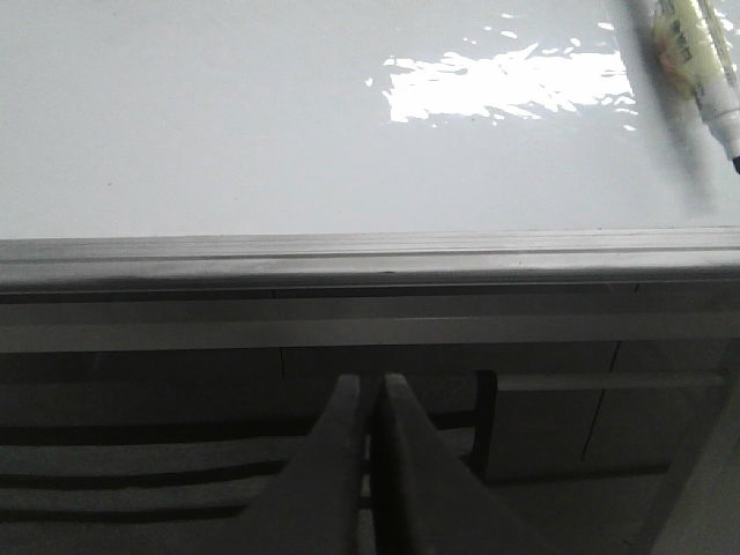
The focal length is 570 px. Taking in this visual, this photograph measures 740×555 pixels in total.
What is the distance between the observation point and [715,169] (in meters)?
0.25

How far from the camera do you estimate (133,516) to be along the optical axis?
41.2 centimetres

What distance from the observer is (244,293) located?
9.54 inches

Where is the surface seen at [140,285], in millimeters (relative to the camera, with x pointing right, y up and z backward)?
(-93, -12, -233)

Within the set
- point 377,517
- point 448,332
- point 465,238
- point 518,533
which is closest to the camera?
point 518,533

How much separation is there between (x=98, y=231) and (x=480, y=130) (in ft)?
0.56

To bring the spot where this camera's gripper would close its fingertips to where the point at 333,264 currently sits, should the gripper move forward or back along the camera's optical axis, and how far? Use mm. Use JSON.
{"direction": "forward", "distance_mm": 117}

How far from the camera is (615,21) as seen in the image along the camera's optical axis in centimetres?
25.9

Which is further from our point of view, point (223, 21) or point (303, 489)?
point (223, 21)

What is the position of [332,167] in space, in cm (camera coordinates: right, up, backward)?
(-1.7, 3.8, -24.9)

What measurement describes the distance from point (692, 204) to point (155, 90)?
23.8 centimetres

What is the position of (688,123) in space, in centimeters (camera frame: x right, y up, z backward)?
(13.9, 5.7, -25.2)

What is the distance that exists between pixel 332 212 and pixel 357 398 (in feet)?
0.50

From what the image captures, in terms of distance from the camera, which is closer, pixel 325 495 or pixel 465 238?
pixel 325 495

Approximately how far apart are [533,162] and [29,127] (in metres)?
0.22

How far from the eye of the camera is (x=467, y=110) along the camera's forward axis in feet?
0.83

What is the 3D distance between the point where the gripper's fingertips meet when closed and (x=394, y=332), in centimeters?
15.2

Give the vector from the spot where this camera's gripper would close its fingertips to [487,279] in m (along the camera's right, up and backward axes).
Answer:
(0.049, 0.023, -0.122)

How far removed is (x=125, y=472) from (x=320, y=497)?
362mm

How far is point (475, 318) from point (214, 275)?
0.12 meters

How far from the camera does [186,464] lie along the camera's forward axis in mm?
376

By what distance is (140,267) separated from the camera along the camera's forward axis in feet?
0.77

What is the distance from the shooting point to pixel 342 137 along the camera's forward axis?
0.25m

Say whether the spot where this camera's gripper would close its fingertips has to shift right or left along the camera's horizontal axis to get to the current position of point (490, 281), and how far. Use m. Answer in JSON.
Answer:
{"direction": "right", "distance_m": 0.051}

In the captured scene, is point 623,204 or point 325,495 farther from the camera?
point 623,204

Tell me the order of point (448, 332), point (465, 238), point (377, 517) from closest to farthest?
point (377, 517), point (465, 238), point (448, 332)

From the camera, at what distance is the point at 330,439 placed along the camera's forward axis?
8.5cm
